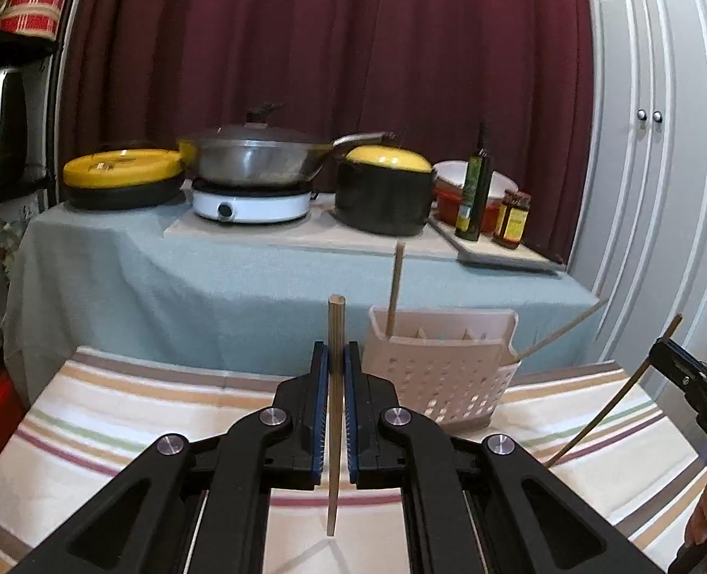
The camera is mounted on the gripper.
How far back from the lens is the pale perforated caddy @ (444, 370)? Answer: Around 0.321 metres
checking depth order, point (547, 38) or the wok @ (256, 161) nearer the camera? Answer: The wok @ (256, 161)
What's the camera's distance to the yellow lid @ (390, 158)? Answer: Around 0.606 metres
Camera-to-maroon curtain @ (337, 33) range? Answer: Around 0.780 metres
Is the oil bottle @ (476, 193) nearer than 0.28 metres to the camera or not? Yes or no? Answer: No
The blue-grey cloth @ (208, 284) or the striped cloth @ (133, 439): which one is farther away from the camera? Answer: The blue-grey cloth
